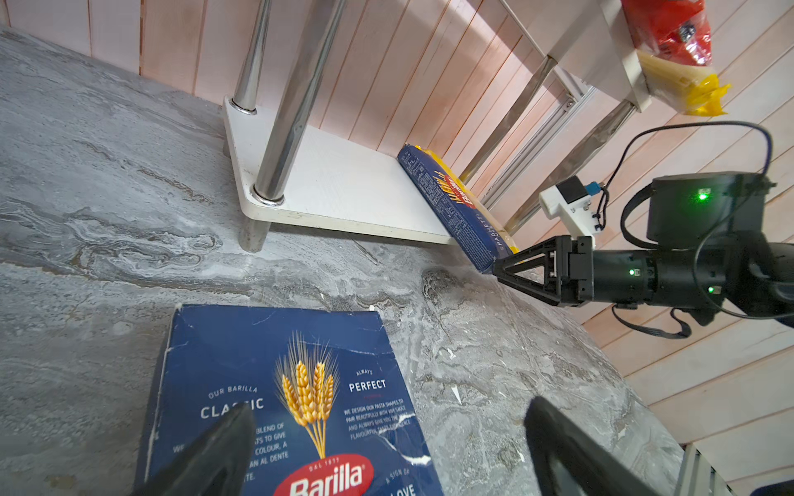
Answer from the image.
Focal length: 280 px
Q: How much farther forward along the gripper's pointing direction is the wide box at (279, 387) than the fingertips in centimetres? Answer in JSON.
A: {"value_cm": 4.7}
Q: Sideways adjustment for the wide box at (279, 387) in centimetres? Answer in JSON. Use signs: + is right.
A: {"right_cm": -5.9}
